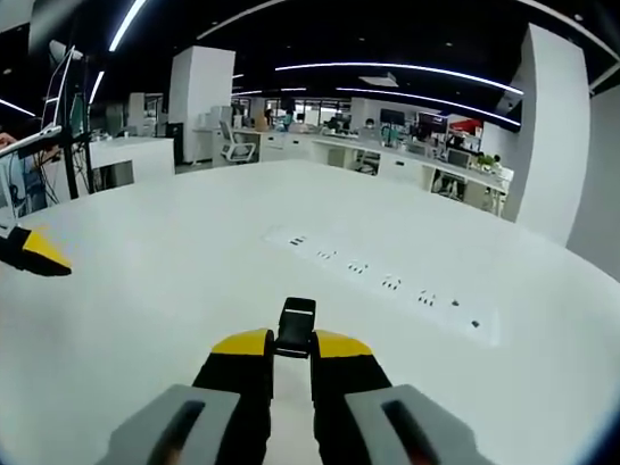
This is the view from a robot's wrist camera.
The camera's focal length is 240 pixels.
How far is the spot at pixel (448, 367) from me, looking through this camera?
=> 0.14 m
From where this photo was taken, how far away is the spot at pixel (217, 74)?
=> 3.77 m
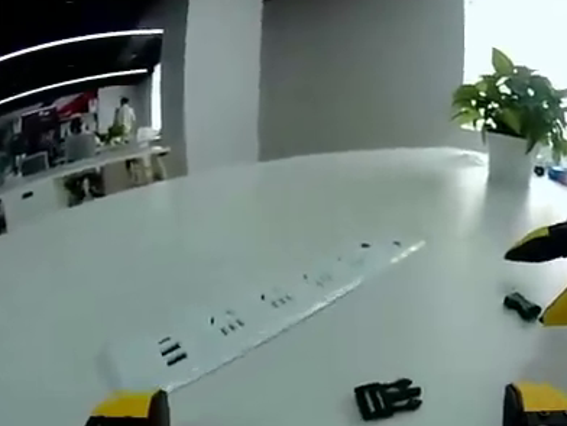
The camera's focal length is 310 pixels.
How far is the spot at pixel (480, 164) from me, looking through this camera?
=> 0.93 m
From where this photo was taken, how far away is the spot at pixel (129, 412)?
=> 0.08 m
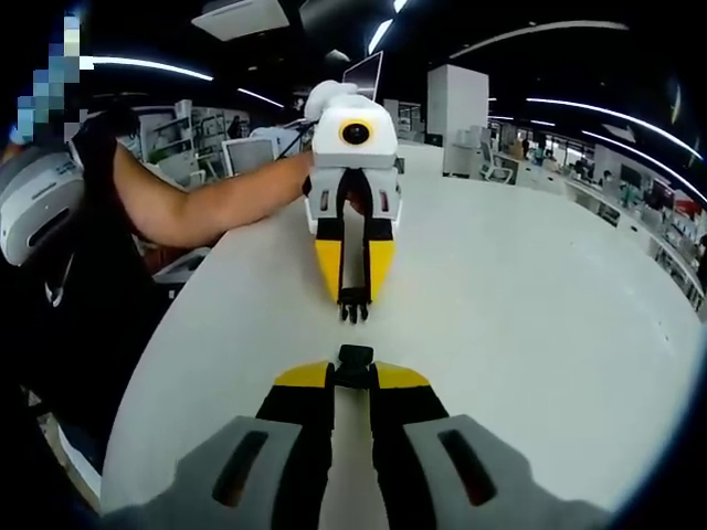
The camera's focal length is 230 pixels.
How far is the spot at pixel (447, 105) from me, looking through this camera?
=> 3.51 m
From where this photo was taken, how far away is the spot at pixel (482, 169)?
=> 2.94 m
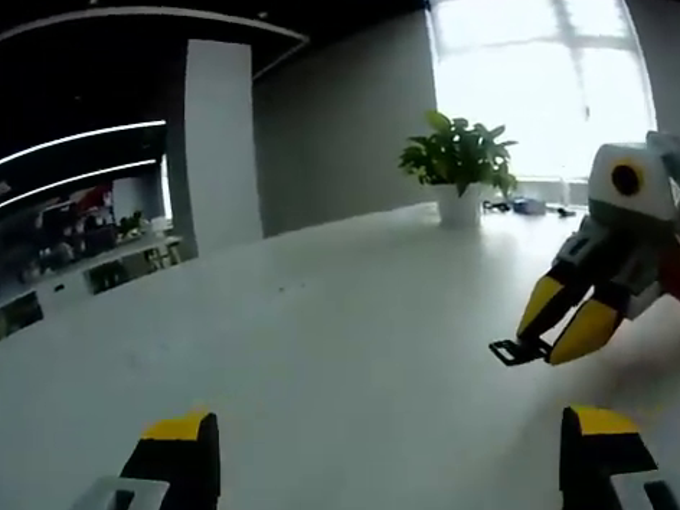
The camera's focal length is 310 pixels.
How far is the spot at pixel (431, 404) from me, looking through this camera?
=> 0.18 m
From where this photo was taken, how far away is the spot at pixel (290, 98)?
=> 3.05 m
